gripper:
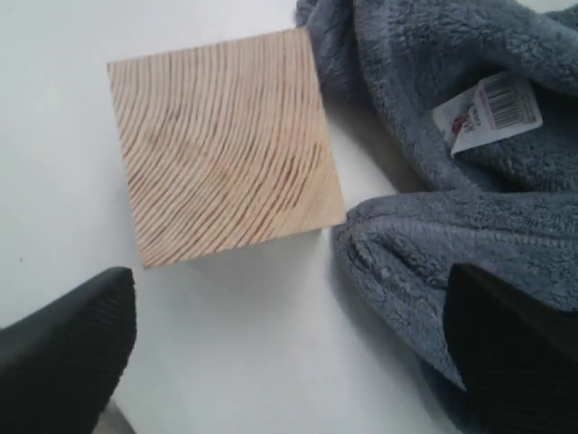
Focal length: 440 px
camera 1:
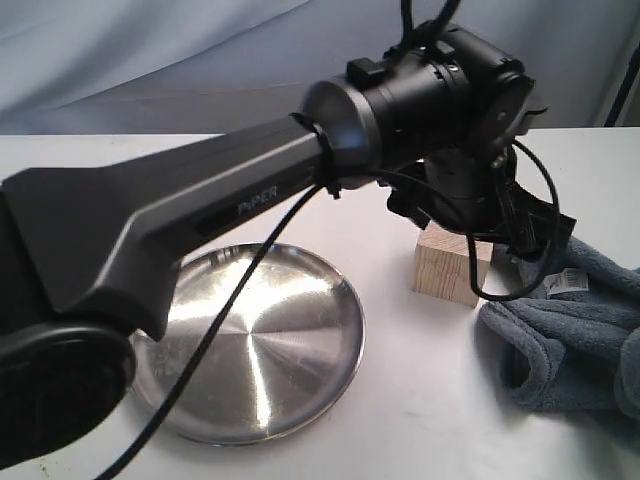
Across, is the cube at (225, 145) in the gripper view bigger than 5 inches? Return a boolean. False
